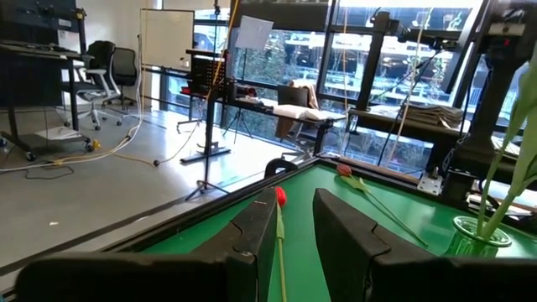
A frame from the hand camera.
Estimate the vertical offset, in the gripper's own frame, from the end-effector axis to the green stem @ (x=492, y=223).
Down 10.3 centimeters.
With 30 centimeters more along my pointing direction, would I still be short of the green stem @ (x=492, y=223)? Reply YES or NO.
NO.
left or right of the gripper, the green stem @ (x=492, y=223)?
Right.
